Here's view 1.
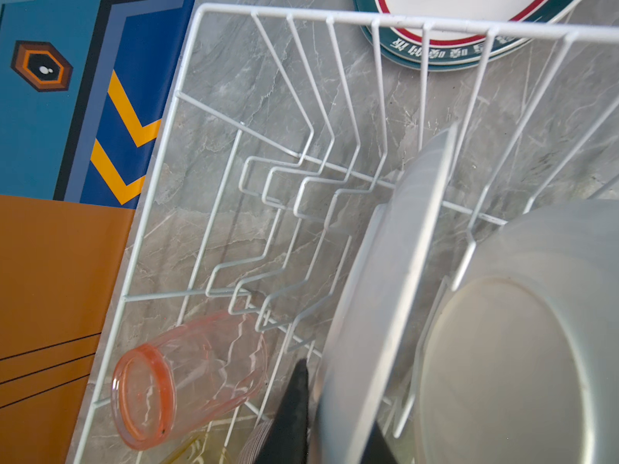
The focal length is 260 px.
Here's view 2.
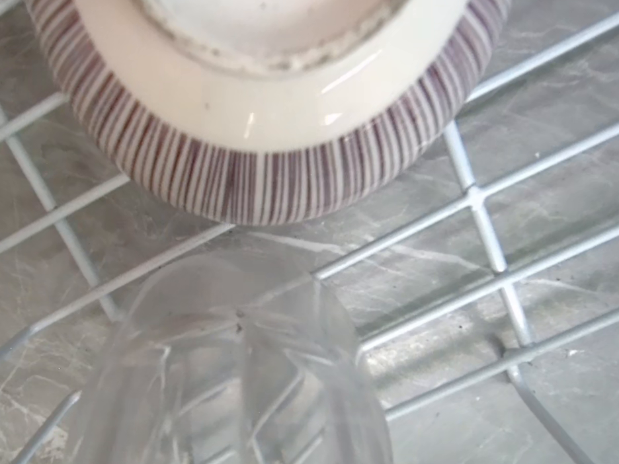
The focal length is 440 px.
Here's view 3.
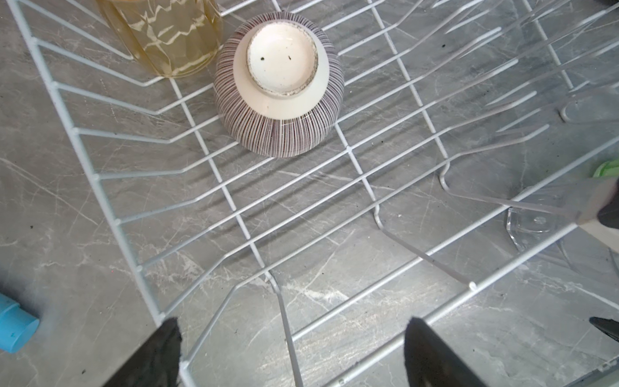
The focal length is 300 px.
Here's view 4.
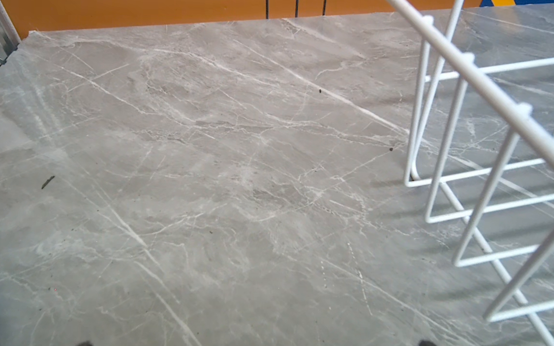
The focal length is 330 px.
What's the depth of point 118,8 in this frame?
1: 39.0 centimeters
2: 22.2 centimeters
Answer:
1
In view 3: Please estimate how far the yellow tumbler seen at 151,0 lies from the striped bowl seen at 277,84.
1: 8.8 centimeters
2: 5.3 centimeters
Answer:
1
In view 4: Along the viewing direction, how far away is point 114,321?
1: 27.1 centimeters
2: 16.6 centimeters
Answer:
2
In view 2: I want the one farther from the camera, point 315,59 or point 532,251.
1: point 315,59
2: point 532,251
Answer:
2
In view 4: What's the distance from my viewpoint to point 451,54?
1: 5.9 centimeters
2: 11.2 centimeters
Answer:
2
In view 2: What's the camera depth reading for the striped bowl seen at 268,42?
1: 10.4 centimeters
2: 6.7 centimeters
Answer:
2
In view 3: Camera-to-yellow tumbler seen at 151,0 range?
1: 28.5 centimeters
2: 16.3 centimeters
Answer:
2
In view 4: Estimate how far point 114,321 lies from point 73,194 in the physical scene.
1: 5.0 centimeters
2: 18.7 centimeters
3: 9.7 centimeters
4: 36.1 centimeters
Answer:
3
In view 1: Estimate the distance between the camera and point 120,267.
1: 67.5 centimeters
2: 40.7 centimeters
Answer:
2
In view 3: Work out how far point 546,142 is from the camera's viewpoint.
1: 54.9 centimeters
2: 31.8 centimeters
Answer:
2
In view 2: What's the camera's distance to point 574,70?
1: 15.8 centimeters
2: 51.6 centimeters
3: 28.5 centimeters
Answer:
1
